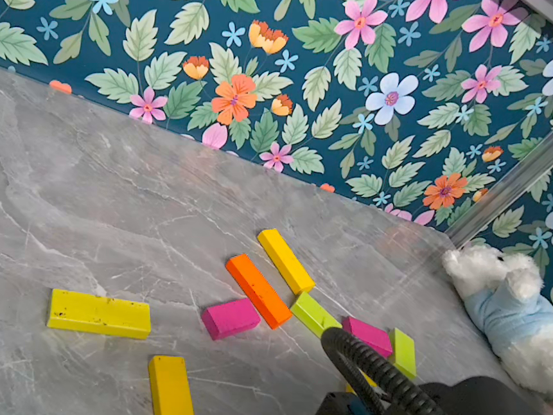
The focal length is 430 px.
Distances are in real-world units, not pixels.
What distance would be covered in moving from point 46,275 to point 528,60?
77.3 cm

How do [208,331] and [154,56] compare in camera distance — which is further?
[154,56]

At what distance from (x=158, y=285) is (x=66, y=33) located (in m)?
0.36

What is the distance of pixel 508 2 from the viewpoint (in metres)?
0.69

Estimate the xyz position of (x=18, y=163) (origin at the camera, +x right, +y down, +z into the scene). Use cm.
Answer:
(-28.2, -4.5, 43.2)

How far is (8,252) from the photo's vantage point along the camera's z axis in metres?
0.36

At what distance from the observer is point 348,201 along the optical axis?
2.718 feet

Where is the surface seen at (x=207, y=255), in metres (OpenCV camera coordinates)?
(-0.085, 0.054, 0.505)

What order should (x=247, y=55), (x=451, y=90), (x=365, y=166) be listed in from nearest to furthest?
(x=247, y=55) → (x=451, y=90) → (x=365, y=166)

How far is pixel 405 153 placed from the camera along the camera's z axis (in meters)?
0.82

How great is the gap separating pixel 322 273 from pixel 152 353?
29.6 centimetres

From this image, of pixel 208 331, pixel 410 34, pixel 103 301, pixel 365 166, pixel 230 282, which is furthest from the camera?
pixel 365 166

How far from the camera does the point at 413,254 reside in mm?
822

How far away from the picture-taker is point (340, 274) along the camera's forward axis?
0.64 metres

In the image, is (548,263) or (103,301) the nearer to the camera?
(103,301)

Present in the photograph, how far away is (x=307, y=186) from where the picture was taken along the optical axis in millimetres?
779

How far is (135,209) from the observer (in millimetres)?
486

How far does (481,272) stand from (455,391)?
575mm

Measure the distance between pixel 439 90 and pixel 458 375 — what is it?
41.3 centimetres

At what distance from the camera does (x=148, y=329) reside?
0.37 m

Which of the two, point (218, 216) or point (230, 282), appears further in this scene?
point (218, 216)

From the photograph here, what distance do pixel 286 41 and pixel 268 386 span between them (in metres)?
0.45

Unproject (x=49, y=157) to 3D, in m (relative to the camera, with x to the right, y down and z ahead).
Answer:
(-0.264, -0.054, 0.465)
